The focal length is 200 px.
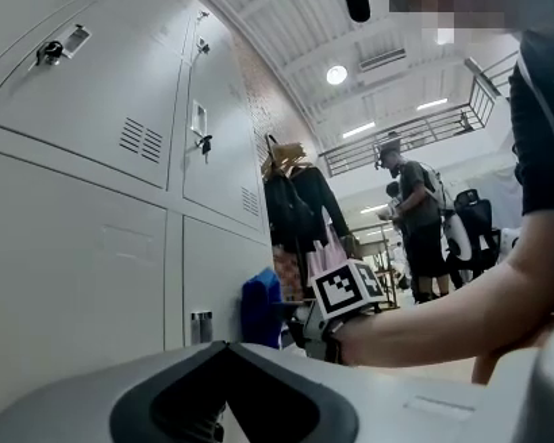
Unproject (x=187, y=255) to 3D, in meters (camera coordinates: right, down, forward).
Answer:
(-0.128, 0.049, 0.271)

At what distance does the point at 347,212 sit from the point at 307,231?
343.8cm

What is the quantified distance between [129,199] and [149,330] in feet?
0.541

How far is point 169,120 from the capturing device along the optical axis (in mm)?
323

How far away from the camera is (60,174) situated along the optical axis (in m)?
0.137

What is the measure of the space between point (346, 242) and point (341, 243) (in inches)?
3.10

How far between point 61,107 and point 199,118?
0.956 ft

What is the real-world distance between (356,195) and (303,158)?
3.079m

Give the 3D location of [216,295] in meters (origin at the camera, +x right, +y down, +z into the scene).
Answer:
(-0.093, 0.118, 0.301)

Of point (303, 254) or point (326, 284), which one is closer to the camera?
point (326, 284)

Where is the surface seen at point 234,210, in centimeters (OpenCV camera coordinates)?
(-8.8, -2.5, 42.4)

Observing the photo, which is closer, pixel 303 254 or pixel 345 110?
pixel 303 254

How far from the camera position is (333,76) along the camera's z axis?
422.5cm

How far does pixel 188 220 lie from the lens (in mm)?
295

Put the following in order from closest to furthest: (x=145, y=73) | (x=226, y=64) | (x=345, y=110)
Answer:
(x=145, y=73), (x=226, y=64), (x=345, y=110)

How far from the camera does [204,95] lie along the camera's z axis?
0.473 meters

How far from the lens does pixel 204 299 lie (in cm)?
27.5

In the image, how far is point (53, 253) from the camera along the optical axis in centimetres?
11.5

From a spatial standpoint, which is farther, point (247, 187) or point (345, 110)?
point (345, 110)

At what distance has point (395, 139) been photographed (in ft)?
15.348

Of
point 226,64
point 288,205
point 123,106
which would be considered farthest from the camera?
point 288,205

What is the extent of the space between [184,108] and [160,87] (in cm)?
6.6

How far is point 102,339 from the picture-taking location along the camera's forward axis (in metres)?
0.130
